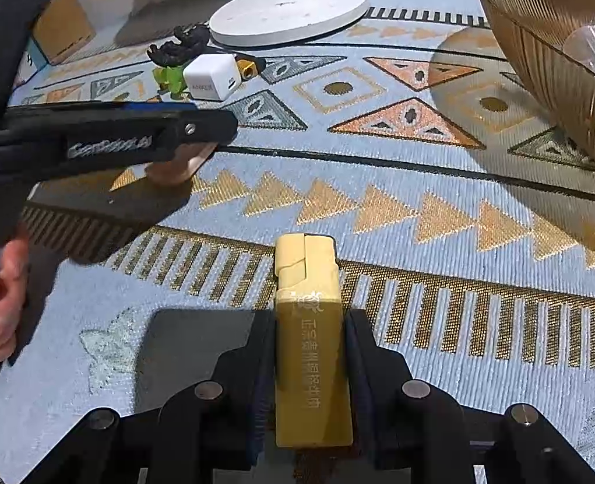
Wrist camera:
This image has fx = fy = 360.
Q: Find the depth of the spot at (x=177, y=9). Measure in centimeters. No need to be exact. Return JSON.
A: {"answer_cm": 40}
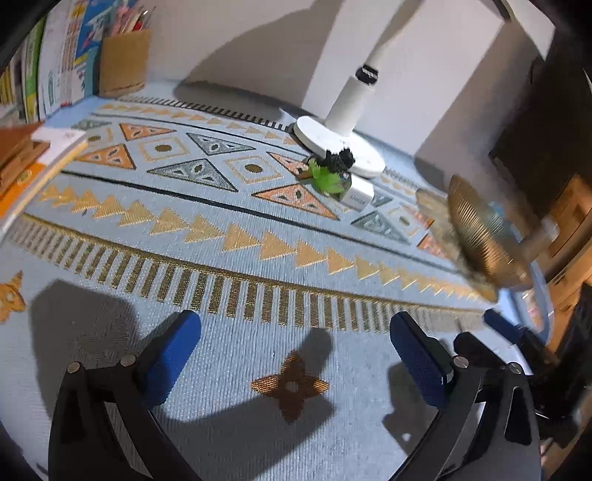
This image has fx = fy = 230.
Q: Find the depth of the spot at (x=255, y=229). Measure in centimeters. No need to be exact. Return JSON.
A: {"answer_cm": 17}
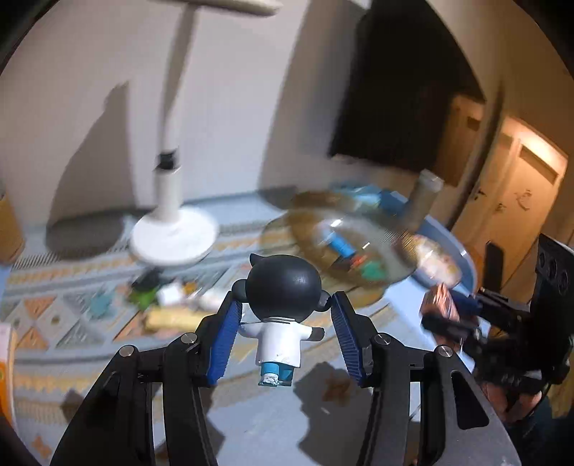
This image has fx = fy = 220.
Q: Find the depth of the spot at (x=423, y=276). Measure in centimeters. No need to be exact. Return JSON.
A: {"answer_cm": 41}
